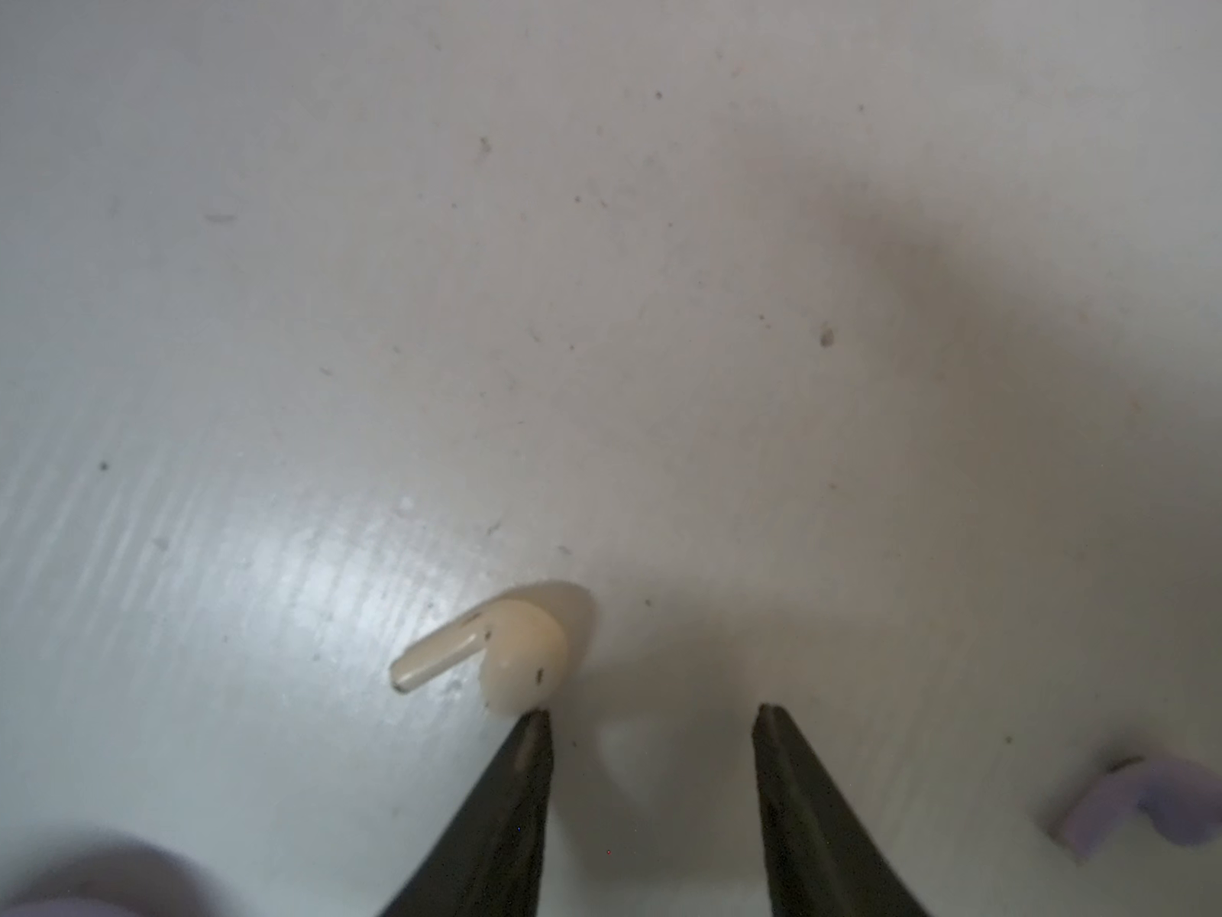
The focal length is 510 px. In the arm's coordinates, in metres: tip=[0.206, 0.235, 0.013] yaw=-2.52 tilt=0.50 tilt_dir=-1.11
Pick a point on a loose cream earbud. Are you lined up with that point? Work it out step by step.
Loose cream earbud: at (515, 643)
Where the gripper would land: (646, 722)
Offset right in the picture ~ -0.024 m
Offset up in the picture ~ 0.016 m
Picture right, in the arm's axes = (cos(yaw), sin(yaw)) = (cos(-2.52), sin(-2.52)) = (-0.813, -0.582)
Picture up, in the arm's axes = (-sin(yaw), cos(yaw)) = (0.582, -0.813)
Move = offset right * picture right + offset up * picture up = -0.024 * (-0.813, -0.582) + 0.016 * (0.582, -0.813) = (0.029, 0.001) m
New position = tip + move = (0.206, 0.235) + (0.029, 0.001) = (0.235, 0.236) m
Distance to move = sqrt(0.029**2 + 0.001**2) = 0.029 m
Lined up (within 0.02 m)? 0.029 >= 0.02, so no
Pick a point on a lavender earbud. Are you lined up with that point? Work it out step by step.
Lavender earbud: at (1164, 801)
Where the gripper would land: (646, 722)
Offset right in the picture ~ 0.104 m
Offset up in the picture ~ -0.017 m
Picture right, in the arm's axes = (cos(yaw), sin(yaw)) = (cos(-2.52), sin(-2.52)) = (-0.813, -0.582)
Picture up, in the arm's axes = (-sin(yaw), cos(yaw)) = (0.582, -0.813)
Move = offset right * picture right + offset up * picture up = 0.104 * (-0.813, -0.582) + (-0.017) * (0.582, -0.813) = (-0.094, -0.047) m
New position = tip + move = (0.206, 0.235) + (-0.094, -0.047) = (0.112, 0.188) m
Distance to move = sqrt((-0.094)**2 + (-0.047)**2) = 0.105 m
Lined up (within 0.02 m)? 0.105 >= 0.02, so no
